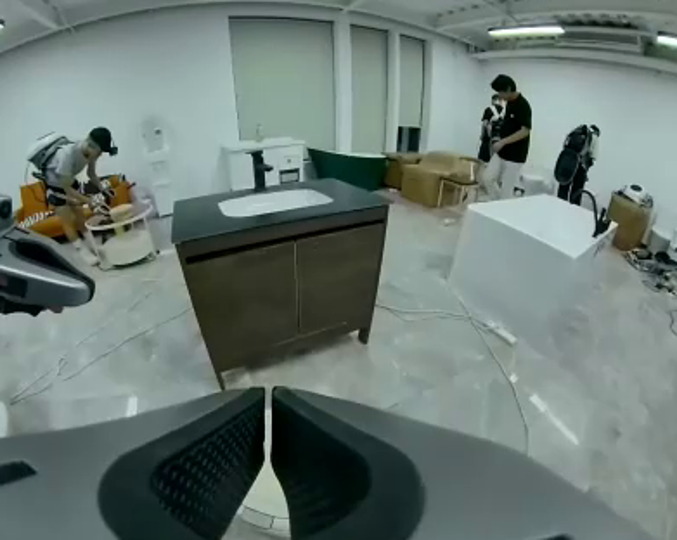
[request] Range to the bin at (265, 495)?
[reply] around 705 millimeters
[request] Find the depth of pixel (407, 212).
[reply] around 3204 millimeters
[request] Range to pixel (90, 343)?
[reply] around 1073 millimeters
